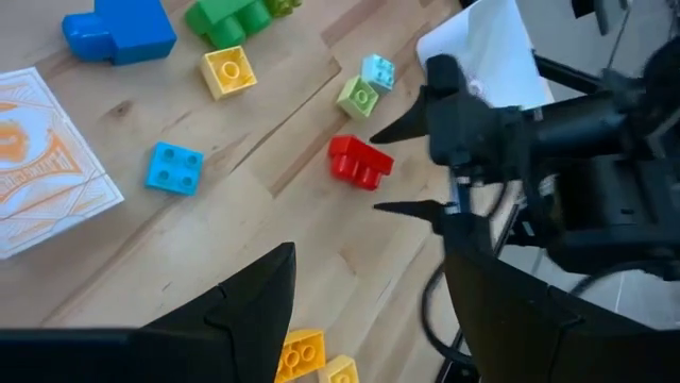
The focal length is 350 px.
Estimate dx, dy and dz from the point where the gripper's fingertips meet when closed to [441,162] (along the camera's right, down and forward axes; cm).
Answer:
(6.1, -4.3, 14.0)

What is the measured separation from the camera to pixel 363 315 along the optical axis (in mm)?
367

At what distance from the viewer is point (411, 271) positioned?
0.418 metres

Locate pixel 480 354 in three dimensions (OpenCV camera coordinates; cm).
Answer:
(3.4, 4.0, 8.6)

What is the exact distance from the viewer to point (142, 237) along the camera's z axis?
245mm

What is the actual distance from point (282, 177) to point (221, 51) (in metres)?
0.114

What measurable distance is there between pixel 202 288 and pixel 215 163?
3.94 inches

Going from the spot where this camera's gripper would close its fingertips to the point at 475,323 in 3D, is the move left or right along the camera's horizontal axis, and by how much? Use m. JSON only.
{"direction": "right", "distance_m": 0.024}

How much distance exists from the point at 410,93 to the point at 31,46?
360mm

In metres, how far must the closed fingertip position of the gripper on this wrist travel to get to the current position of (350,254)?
0.255

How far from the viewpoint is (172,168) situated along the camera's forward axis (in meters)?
0.241

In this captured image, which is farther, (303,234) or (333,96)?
(333,96)

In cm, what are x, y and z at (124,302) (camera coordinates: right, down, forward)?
(-15.1, 7.5, 23.6)

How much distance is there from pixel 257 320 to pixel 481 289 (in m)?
0.053

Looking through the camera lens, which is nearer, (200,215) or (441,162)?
(441,162)

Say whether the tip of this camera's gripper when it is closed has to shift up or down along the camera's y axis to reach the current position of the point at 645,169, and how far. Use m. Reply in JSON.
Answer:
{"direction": "up", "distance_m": 0.035}

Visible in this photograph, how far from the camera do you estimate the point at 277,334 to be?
8.5 cm

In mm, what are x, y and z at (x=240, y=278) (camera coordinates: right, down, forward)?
(-24, 19, 79)

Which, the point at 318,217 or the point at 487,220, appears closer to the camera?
the point at 487,220

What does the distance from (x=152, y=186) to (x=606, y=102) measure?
325 mm

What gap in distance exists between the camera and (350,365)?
0.326 meters

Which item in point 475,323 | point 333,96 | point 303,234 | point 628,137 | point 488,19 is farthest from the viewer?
point 488,19

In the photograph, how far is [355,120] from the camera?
377 mm

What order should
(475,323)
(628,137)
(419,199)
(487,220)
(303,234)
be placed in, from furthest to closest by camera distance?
(419,199), (303,234), (487,220), (628,137), (475,323)

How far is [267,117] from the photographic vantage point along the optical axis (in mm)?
311

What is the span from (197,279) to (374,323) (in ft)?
0.654

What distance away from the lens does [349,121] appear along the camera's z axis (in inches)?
14.57
